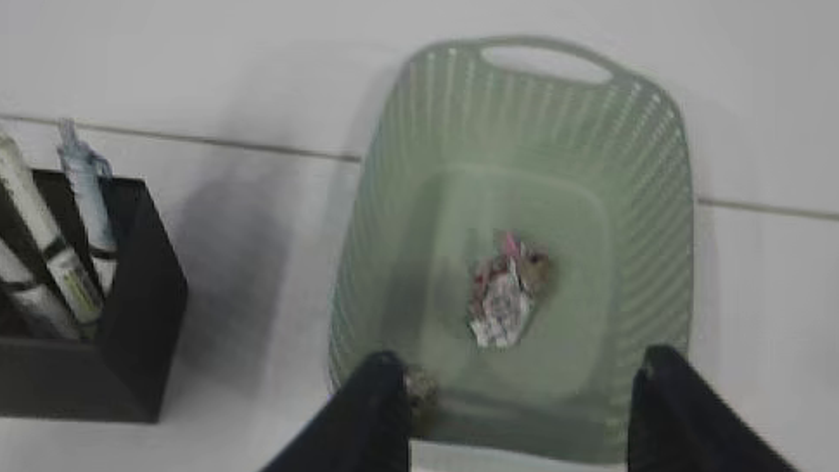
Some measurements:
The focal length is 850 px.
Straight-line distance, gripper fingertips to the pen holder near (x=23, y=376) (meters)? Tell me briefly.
My estimate: 0.294 metres.
